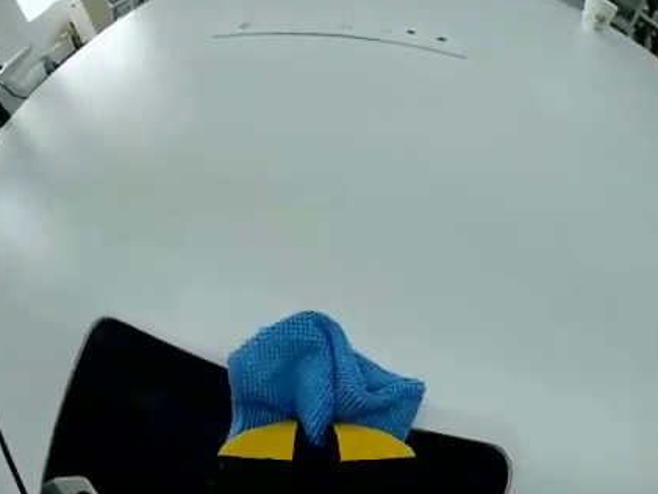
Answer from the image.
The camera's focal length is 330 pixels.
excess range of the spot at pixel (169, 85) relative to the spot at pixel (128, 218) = 8.9 cm
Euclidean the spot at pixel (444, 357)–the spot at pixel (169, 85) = 33.9 cm
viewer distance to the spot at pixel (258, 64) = 28.0 cm
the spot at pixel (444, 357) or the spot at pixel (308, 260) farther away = The spot at pixel (308, 260)
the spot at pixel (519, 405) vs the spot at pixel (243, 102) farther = The spot at pixel (243, 102)
